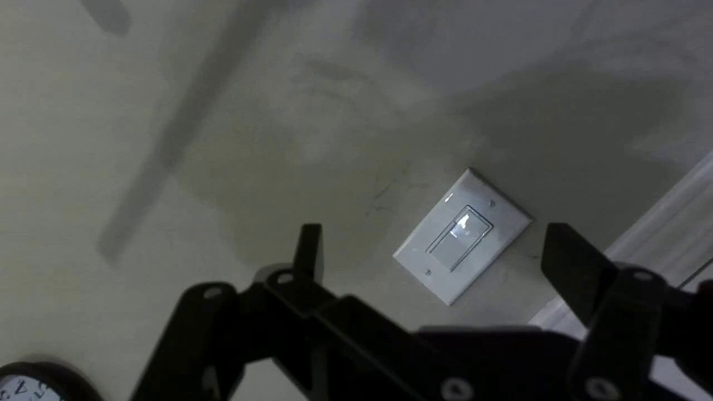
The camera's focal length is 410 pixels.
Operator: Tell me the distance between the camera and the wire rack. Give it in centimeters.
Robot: No wire rack in view
Operator: distance the rocker switch at <461, 237> and point <543, 87>
Give it in centimeters.
Robot: 16.1 cm
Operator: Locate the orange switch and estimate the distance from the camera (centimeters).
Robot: Not visible
Operator: depth from camera for point <223, 190>
Give it in centimeters.
Robot: 49.5 cm
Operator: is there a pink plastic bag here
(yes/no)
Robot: No
